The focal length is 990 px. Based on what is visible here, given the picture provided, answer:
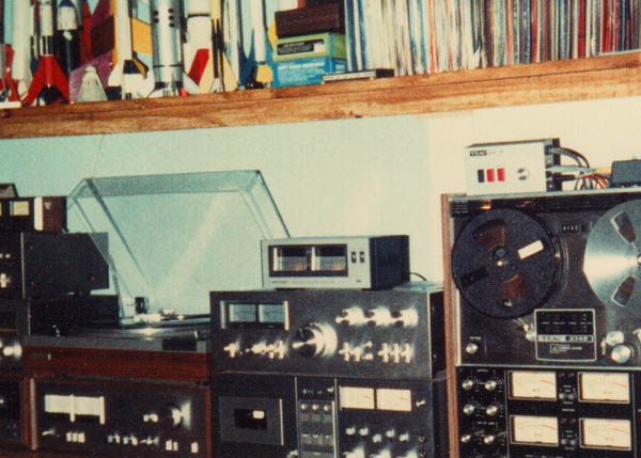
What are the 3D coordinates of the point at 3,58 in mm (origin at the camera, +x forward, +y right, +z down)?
(3078, -982, -529)

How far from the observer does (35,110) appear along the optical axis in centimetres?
270

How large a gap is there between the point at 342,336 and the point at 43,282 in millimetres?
922

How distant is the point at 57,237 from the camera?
2664 mm

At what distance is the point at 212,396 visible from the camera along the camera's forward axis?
2.29m

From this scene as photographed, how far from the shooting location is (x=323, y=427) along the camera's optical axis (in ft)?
7.10

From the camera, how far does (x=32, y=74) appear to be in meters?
3.00

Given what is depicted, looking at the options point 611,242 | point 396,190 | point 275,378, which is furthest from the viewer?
point 396,190

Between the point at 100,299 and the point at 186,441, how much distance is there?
61 cm

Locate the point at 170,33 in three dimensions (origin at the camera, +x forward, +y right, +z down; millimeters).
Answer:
(2603, -393, -511)

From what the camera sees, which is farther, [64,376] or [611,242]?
[64,376]

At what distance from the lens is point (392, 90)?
221cm

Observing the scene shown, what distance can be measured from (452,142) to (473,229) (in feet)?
1.88

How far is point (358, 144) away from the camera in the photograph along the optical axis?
2.68 meters

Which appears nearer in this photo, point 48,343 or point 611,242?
point 611,242

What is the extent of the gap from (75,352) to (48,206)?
1.46 feet

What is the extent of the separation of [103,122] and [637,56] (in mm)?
1416

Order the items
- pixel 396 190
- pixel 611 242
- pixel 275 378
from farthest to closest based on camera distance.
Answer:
pixel 396 190
pixel 275 378
pixel 611 242

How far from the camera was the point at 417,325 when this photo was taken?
6.80 ft

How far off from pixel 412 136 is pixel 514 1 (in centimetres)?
54

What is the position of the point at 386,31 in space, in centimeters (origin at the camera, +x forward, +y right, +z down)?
(230, 15, -46)

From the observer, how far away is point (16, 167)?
10.6 feet
